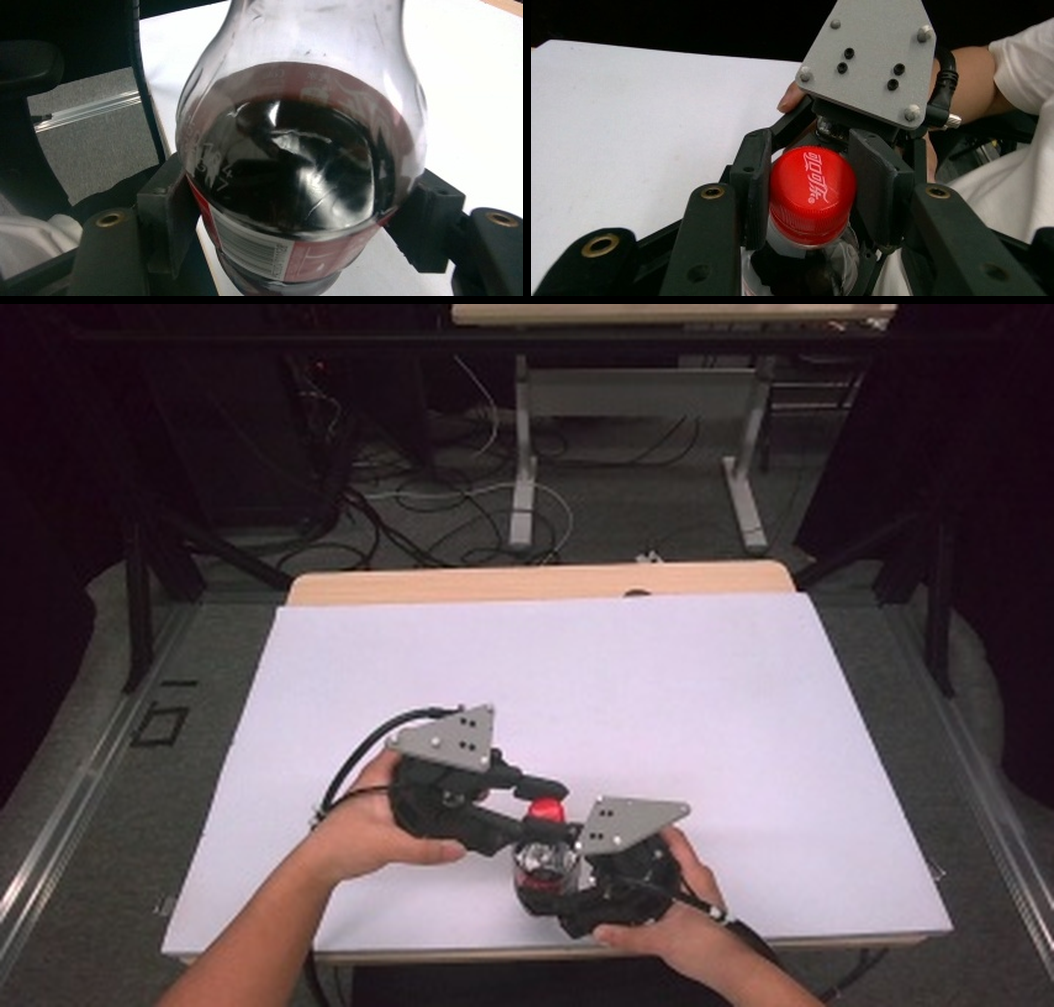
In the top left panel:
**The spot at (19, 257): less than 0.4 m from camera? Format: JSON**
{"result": true}

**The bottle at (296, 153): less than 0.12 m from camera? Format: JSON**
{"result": true}

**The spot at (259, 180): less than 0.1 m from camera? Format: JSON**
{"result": true}

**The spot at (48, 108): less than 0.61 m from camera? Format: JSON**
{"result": false}

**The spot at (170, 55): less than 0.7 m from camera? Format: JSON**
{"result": true}

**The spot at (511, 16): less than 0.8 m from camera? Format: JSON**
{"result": true}

